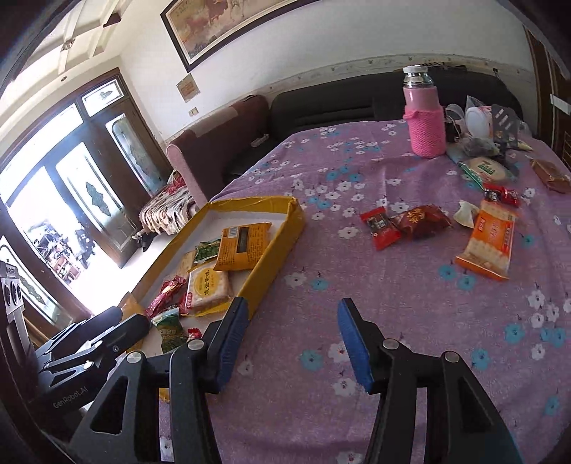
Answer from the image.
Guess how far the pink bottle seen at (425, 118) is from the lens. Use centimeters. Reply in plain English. The distance between the lens and the pink bottle seen at (425, 118) is 29.6 cm.
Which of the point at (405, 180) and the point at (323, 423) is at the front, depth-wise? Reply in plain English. Comparing how far the point at (405, 180) and the point at (323, 423) are from the camera, the nearer is the point at (323, 423).
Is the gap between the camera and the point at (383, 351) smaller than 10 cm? Yes.
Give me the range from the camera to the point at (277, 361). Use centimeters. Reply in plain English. The camera depth at the point at (277, 361) is 20.0 cm.
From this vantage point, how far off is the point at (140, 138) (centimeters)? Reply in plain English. In camera coordinates, the point at (140, 138) has a depth of 238.7 cm.
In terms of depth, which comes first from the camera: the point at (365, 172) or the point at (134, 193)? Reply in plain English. When the point at (365, 172) and the point at (134, 193) are compared by distance to the camera, the closer is the point at (365, 172).
